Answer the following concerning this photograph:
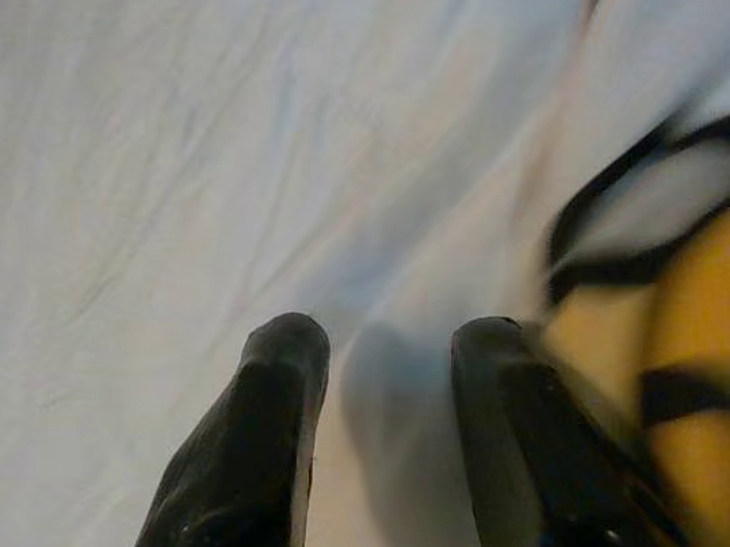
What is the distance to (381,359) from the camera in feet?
0.39

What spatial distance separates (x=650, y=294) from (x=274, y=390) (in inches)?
2.15

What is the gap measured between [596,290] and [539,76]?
0.05 m

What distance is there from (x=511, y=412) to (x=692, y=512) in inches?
0.91

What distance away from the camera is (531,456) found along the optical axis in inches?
2.65

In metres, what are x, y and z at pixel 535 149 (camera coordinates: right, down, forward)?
(0.035, -0.025, 0.115)

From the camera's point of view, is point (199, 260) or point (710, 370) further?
point (199, 260)

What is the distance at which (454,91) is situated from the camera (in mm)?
122

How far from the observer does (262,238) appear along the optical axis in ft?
0.47

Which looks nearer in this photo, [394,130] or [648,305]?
[648,305]

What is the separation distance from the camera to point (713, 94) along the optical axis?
0.09 meters

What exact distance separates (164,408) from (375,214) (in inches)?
3.14

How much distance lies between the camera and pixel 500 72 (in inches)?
4.66

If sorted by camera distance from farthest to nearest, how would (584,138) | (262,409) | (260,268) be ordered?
(260,268) → (584,138) → (262,409)

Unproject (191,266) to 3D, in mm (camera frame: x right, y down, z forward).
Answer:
(-50, -2, 157)

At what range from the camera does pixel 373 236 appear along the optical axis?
0.411 ft

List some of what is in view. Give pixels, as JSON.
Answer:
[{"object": "white sheet", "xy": [149, 161]}]

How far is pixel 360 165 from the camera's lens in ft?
0.43
